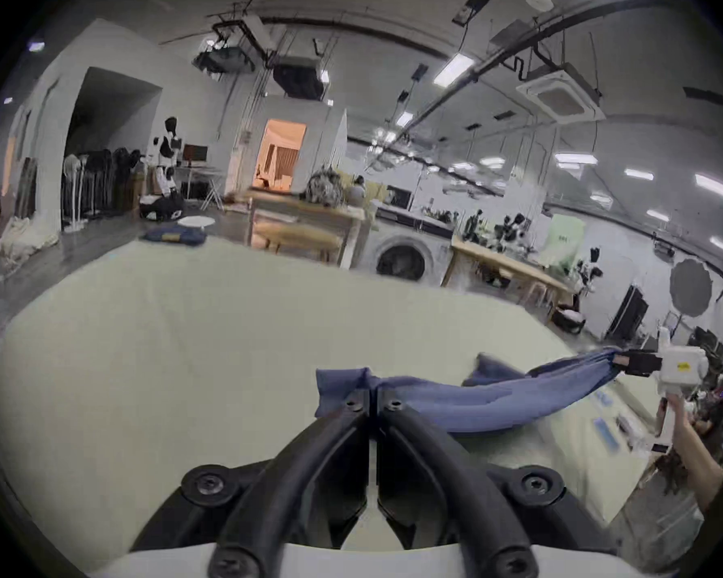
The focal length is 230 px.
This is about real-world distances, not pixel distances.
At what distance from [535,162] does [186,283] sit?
8.091 meters

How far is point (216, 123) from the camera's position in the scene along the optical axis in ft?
13.312

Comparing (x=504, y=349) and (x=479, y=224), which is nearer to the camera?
(x=504, y=349)

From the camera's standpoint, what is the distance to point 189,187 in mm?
3800

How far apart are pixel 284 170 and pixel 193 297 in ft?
20.894

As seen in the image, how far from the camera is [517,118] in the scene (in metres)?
5.121

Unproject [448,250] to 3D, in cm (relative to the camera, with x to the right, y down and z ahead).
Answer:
(65.9, -28.9, 165.0)

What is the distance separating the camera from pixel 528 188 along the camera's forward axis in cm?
525.1

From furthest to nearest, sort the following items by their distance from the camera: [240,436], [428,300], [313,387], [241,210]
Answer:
1. [241,210]
2. [428,300]
3. [313,387]
4. [240,436]

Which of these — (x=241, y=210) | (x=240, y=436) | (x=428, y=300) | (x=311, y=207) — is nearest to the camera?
(x=240, y=436)

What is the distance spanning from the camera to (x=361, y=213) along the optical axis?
156.0 cm

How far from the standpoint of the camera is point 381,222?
57.35 inches

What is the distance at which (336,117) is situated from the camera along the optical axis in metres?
5.060

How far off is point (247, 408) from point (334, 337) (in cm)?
27.4

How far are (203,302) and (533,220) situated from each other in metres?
7.825

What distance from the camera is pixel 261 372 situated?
0.382 meters

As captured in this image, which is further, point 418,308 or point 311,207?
point 311,207

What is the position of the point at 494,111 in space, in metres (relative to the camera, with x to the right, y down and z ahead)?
(4.471, -6.090, 5.459)

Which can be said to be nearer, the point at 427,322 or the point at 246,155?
the point at 427,322

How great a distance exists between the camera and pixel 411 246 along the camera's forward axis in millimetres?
1549

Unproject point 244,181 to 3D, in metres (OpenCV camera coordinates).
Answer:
(-3.226, -2.920, 5.373)

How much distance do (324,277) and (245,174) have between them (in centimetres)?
619.6

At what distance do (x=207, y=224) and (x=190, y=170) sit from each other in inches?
154.54
